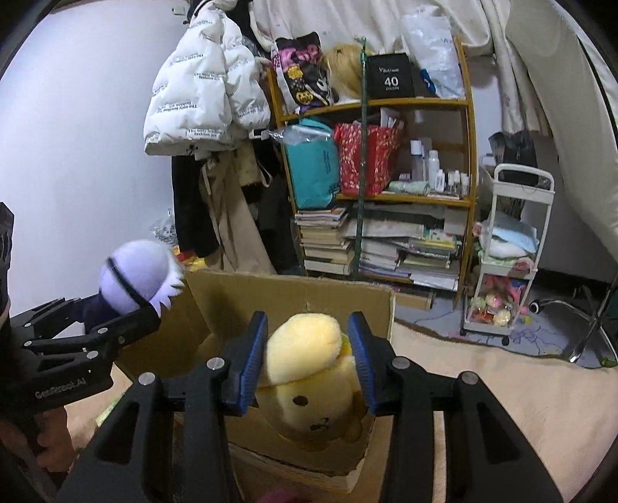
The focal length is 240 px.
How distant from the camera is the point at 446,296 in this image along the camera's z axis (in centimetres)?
85.0

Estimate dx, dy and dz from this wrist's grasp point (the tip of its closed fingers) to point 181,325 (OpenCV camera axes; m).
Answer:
(-0.161, 0.050, 0.133)

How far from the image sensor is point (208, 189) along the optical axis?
0.884 metres

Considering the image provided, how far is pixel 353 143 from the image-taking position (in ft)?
2.347

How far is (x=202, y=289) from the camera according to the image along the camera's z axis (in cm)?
27.2

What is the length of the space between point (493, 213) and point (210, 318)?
66.3 centimetres

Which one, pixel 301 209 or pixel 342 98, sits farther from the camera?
pixel 301 209

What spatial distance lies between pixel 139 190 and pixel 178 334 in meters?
1.001

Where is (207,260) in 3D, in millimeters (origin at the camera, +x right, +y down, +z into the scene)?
(-459, 18, 1027)

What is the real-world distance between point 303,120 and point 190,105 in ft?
1.313

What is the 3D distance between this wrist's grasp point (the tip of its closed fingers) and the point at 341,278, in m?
0.894

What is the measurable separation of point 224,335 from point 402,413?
28.9cm

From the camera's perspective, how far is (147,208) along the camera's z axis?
95.4cm

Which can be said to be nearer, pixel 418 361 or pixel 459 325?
pixel 418 361

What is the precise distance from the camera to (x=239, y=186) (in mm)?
932

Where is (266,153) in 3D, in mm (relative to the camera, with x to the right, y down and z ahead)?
(-186, -469, 1001)

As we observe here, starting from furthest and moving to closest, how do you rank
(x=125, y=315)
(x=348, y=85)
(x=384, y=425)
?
1. (x=348, y=85)
2. (x=384, y=425)
3. (x=125, y=315)

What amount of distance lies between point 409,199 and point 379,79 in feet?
1.346

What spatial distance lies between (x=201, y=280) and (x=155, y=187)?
1.004 m

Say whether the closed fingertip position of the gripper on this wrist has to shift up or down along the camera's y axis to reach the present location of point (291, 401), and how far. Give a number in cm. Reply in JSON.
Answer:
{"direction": "down", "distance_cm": 2.7}

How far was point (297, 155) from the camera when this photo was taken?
0.766m

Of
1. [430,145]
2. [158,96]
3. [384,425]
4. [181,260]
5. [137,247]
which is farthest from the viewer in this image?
[181,260]

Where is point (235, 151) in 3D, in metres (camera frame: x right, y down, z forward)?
(-0.304, -0.444, 0.909)

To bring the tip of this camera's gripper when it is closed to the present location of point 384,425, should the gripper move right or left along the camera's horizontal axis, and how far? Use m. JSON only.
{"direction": "right", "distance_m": 0.071}

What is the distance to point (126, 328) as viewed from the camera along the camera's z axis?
4.43 inches

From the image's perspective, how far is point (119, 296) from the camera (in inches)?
4.81

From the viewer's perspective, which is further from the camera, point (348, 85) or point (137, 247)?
point (348, 85)
